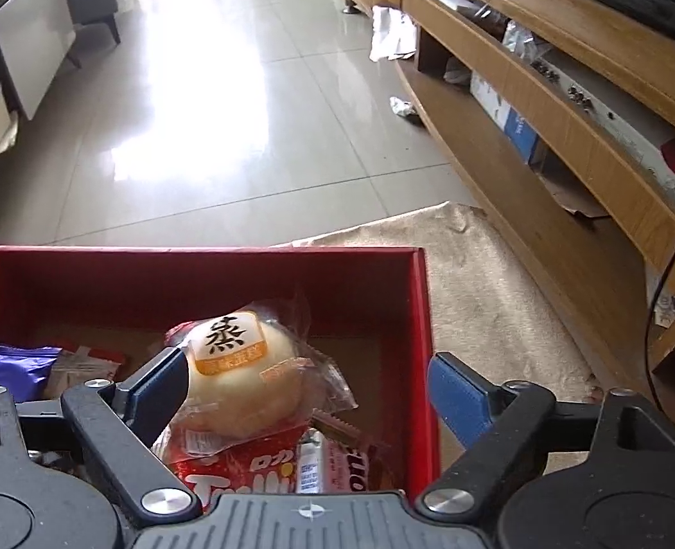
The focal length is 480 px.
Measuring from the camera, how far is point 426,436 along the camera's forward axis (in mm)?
189

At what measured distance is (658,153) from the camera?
0.353 metres

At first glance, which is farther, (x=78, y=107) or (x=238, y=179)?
(x=78, y=107)

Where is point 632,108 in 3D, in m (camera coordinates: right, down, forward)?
(0.305, -0.164, 0.402)

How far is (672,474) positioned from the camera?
5.6 centimetres

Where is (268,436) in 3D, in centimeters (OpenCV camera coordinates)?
(-3.2, 7.6, 21.4)

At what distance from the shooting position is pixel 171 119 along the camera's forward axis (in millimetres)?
1020

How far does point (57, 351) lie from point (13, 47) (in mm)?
943

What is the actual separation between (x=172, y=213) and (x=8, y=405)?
77.6cm

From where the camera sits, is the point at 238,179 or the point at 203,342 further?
the point at 238,179

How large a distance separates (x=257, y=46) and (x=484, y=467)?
56.55 inches

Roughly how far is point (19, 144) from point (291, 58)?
775mm

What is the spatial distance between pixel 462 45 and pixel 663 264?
0.424 m

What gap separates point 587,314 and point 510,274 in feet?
0.770

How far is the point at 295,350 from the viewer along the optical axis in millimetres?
229

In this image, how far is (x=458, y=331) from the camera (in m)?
0.293

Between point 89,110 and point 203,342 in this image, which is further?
point 89,110

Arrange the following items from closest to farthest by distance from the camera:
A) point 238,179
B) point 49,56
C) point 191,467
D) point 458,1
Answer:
point 191,467
point 458,1
point 238,179
point 49,56

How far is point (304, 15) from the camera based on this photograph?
148.1 cm

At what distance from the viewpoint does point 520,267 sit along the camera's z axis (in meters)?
0.322

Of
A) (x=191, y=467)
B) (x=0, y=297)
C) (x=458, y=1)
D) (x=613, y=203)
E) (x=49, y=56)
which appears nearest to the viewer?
(x=191, y=467)

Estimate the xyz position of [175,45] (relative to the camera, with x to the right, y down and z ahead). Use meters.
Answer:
(-0.519, -0.735, 1.351)

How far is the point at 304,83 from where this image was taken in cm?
111.6
